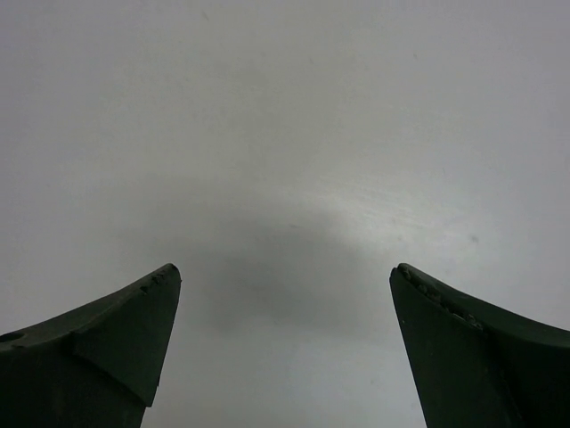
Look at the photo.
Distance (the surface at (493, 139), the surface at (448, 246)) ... 96 millimetres
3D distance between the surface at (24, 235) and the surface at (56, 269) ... 45 millimetres
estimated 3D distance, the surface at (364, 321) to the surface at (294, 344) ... 63 millimetres
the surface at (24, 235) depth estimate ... 325 millimetres
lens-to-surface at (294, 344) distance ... 296 millimetres
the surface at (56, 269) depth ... 321 millimetres
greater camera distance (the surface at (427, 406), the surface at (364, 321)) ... The surface at (364, 321)
